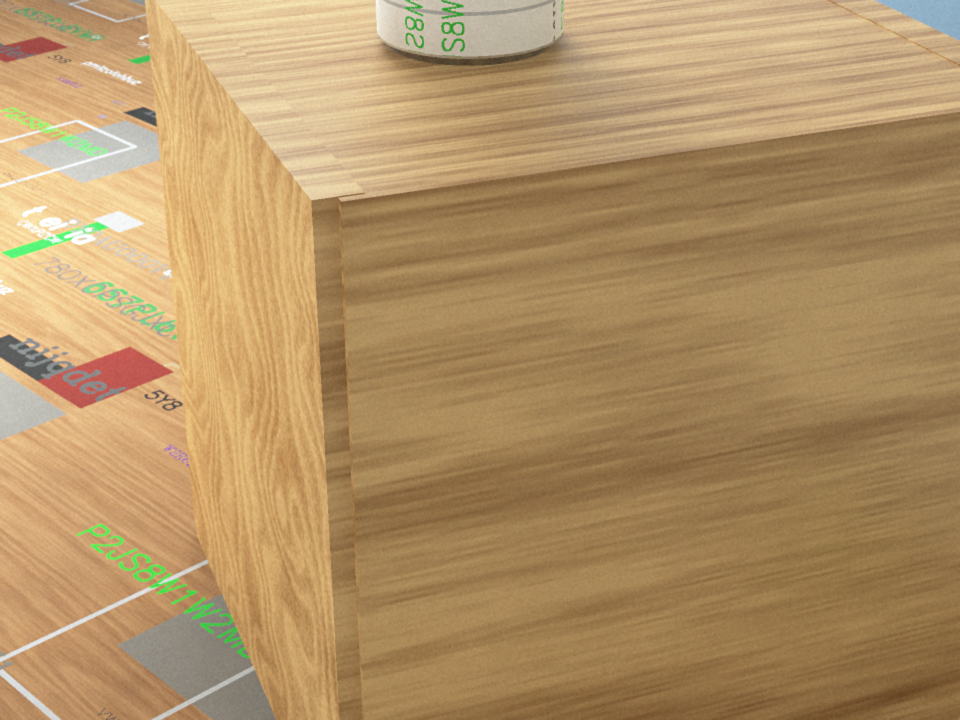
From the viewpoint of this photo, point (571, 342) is 61 centimetres away.
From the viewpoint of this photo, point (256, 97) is 64 centimetres away.
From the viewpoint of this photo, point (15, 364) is 108 centimetres away.
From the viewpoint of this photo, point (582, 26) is 72 centimetres away.
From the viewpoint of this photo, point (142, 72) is 159 centimetres away.
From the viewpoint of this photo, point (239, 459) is 75 centimetres away.
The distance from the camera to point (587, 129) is 61 centimetres.
